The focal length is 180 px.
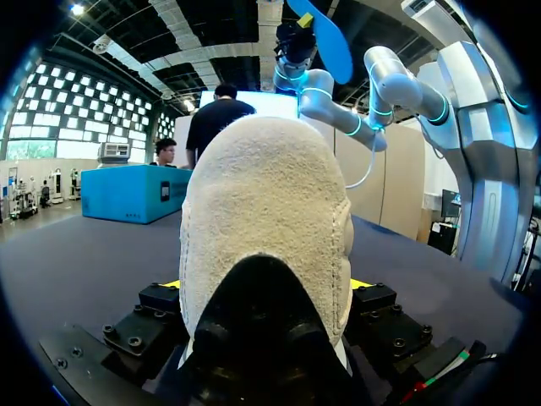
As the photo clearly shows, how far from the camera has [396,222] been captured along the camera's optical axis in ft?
7.076

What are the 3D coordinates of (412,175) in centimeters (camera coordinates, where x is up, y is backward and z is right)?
(47.6, -203.8, 216.5)

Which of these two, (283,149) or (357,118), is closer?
(283,149)

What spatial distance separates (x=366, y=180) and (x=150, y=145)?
6967 millimetres

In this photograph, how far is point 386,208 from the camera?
7.015ft

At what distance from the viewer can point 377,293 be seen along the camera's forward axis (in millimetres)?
64

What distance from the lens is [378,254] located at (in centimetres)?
25.7

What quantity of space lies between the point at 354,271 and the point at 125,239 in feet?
1.222

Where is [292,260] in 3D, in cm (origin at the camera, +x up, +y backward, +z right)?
(-1.7, -5.5, 0.7)

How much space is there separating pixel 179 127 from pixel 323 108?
2.489 metres

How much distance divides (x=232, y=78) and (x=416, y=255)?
6.201m

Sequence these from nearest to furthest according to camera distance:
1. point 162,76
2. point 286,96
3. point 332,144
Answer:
point 286,96
point 332,144
point 162,76

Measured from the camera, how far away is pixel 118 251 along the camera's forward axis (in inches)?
7.62

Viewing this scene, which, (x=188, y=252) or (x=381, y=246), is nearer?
(x=188, y=252)

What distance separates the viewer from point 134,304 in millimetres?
108

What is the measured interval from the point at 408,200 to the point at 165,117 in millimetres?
8162

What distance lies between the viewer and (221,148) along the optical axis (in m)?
0.063

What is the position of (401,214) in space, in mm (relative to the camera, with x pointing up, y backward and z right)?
(-111, -2136, 1967)

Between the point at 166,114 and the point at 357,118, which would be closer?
the point at 357,118

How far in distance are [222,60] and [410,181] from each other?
534.0 cm

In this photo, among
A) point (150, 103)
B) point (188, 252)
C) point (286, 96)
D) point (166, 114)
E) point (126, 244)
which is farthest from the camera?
point (166, 114)

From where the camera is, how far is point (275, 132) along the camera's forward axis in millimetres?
62

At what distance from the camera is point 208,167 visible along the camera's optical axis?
0.207 ft
